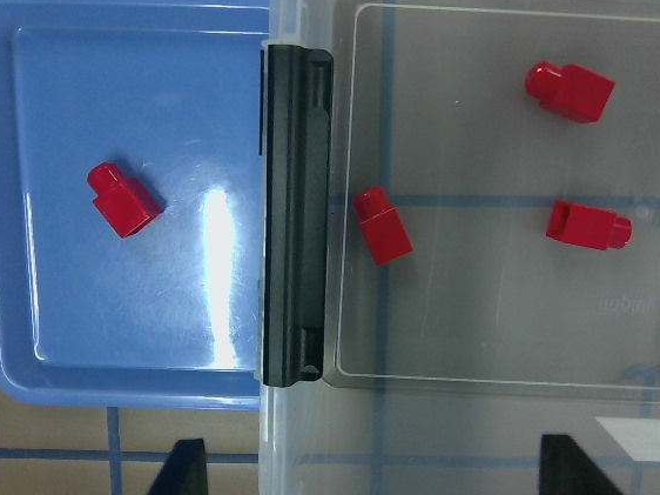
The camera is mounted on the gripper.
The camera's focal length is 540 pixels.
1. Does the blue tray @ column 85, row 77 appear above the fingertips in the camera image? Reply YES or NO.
YES.
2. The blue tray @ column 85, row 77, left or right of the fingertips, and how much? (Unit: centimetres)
20.9 cm left.
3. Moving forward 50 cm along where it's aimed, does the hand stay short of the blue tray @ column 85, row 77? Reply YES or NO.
NO.
